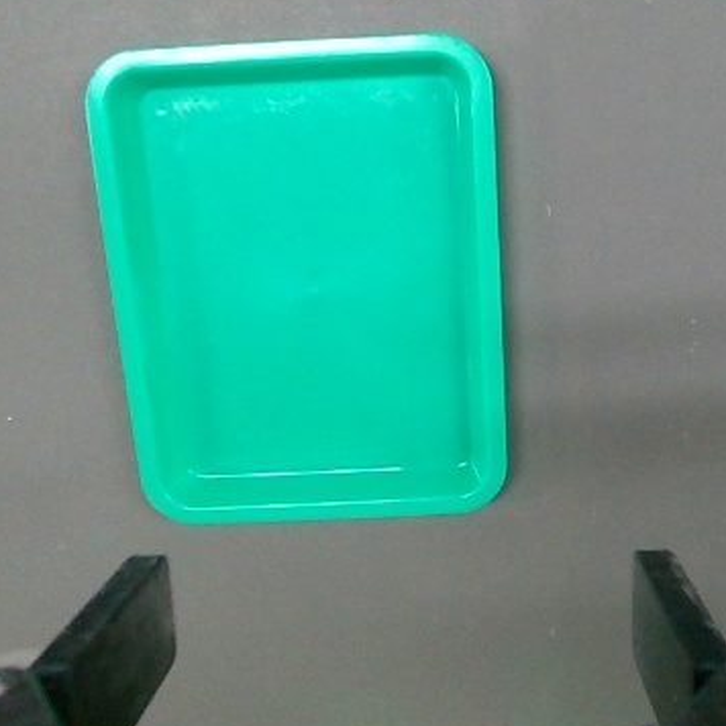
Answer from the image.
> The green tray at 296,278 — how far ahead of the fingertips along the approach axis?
It's 40.2 cm.
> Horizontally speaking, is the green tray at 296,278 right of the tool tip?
No
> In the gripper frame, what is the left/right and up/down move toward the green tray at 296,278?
It's 10.2 cm left and 4.7 cm up in the gripper's frame.
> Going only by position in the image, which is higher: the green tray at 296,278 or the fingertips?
The green tray at 296,278 is higher in the image.
